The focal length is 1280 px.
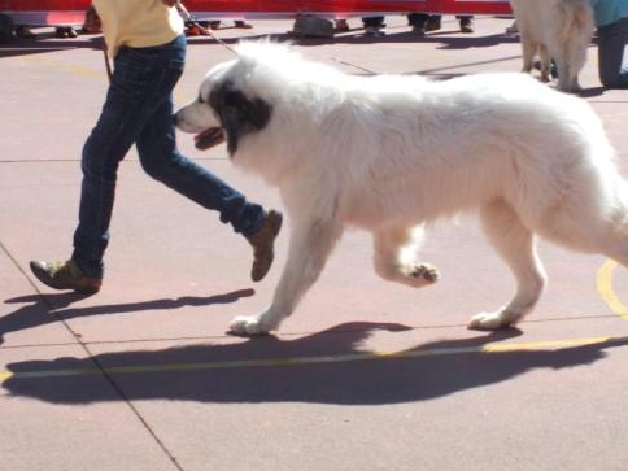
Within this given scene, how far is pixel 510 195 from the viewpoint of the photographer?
19.6ft

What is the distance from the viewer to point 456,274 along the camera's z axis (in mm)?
7149

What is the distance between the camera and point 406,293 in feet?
22.3

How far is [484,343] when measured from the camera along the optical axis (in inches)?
238

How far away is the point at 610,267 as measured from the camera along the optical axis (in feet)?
23.8

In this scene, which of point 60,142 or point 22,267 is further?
point 60,142

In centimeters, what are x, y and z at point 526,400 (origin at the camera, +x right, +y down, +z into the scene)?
(88, 68, 528)

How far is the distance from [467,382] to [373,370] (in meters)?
0.43

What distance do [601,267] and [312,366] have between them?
2.32 metres

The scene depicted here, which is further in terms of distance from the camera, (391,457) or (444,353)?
(444,353)

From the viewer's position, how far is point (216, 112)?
5.95 metres

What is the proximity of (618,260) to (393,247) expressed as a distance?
111 cm

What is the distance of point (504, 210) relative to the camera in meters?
6.19

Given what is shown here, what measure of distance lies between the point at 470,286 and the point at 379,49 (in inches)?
403

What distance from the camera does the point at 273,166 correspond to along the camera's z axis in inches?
234

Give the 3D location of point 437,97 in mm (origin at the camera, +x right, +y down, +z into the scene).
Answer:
(577, -641, 5933)

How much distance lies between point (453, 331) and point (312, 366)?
0.88 metres

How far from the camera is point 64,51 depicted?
16135 mm

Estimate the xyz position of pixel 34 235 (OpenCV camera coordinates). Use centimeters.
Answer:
(-168, 0, 769)

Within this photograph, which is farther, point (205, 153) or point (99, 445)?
point (205, 153)

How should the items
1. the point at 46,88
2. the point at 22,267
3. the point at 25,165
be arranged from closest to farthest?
the point at 22,267
the point at 25,165
the point at 46,88

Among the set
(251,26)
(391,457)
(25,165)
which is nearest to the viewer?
(391,457)

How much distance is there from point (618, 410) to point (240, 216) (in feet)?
8.06
